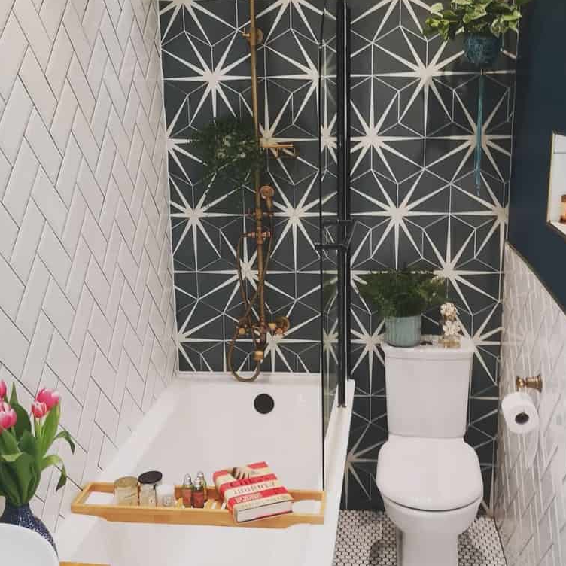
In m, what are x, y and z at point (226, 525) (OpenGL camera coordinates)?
(-0.18, -0.76, -2.35)

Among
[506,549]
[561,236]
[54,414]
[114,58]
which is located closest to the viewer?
[54,414]

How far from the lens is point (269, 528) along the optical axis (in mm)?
2369

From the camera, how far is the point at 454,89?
3.08 metres

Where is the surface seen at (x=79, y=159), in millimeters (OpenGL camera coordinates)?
(-658, 399, -2365)

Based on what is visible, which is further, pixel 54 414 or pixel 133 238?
pixel 133 238

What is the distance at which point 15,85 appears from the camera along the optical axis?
196 cm

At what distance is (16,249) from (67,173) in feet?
1.23

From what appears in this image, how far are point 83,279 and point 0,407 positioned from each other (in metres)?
0.74

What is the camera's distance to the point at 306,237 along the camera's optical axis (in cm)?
333

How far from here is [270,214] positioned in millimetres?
3291

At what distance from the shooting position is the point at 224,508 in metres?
2.40

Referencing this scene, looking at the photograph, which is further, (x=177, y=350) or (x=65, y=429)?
(x=177, y=350)

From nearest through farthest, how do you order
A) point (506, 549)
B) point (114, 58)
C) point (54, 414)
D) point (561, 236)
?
point (54, 414)
point (561, 236)
point (114, 58)
point (506, 549)

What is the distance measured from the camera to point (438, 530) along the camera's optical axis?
9.04 feet

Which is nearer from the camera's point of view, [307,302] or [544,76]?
[544,76]

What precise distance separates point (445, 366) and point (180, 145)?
153 cm

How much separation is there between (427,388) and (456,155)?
103 centimetres

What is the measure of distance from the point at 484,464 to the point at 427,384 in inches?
23.2

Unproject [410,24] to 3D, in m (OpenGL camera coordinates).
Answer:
(0.54, 1.10, -3.05)

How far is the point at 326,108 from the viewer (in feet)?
8.04

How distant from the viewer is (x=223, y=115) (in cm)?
324

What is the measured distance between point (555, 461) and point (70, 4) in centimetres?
206
